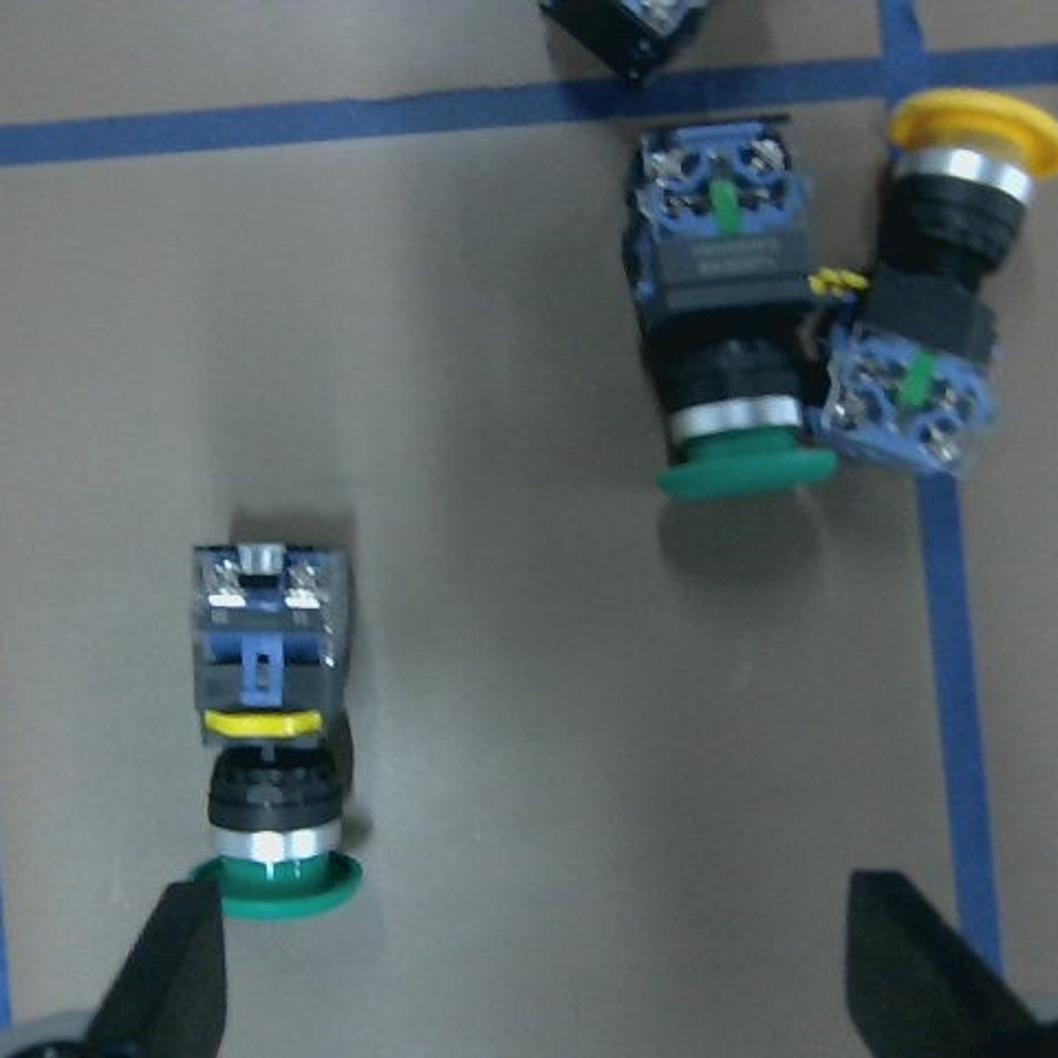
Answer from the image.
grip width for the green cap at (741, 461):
1.4 cm.
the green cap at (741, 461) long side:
3.7 cm.
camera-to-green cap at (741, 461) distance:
22.4 cm.
